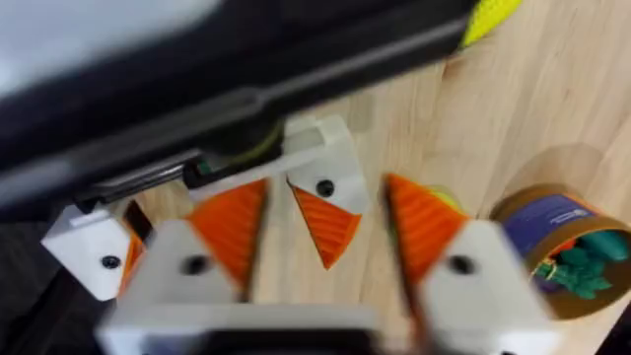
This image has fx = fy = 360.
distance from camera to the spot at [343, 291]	49.2 cm.
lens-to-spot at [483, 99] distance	38.1 cm.
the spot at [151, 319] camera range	11.5 cm.
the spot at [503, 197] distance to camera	44.8 cm.
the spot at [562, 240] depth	36.0 cm.
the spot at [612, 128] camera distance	41.9 cm.
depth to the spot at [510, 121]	39.8 cm.
